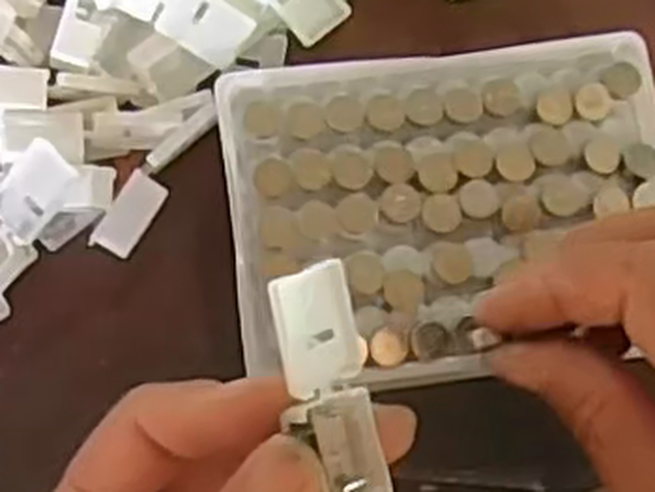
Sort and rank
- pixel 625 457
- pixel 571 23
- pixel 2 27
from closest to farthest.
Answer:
1. pixel 625 457
2. pixel 2 27
3. pixel 571 23

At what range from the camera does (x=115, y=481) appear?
25.5 centimetres

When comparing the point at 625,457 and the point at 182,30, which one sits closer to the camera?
the point at 625,457

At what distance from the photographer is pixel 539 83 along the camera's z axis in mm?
323

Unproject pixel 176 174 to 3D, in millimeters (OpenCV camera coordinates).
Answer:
(-47, -22, 336)

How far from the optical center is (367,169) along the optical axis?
0.31 m

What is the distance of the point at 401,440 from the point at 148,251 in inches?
4.70

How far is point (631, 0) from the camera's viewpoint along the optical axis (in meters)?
0.37

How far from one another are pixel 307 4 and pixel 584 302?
0.483ft

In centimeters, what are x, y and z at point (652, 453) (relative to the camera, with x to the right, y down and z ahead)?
(7.1, 4.5, 24.3)

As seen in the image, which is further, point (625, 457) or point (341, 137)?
point (341, 137)

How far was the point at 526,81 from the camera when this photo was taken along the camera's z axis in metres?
0.32

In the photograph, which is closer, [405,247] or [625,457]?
[625,457]

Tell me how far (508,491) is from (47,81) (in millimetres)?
185

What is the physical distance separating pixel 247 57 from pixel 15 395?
12.9 centimetres

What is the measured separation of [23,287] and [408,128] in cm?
12.6

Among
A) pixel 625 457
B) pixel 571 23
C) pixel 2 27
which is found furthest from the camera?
pixel 571 23

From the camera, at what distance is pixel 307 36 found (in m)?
0.33

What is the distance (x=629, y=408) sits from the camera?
9.67 inches

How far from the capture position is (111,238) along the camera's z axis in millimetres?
323

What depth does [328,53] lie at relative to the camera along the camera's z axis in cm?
36.0

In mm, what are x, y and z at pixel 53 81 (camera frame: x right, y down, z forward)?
(-83, -50, 324)

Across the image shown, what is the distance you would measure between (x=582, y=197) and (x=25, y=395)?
176mm
